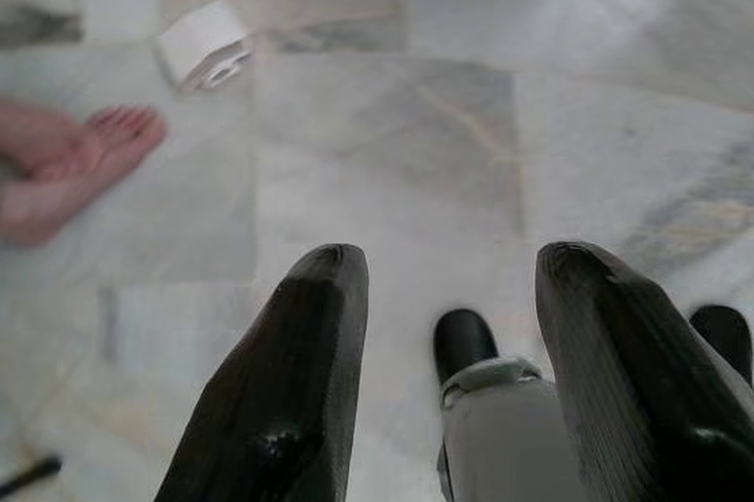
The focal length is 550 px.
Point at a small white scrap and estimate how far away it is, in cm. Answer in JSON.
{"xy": [205, 49], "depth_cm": 70.3}
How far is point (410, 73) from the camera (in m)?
0.684
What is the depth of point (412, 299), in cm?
64.7
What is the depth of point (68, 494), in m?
0.680
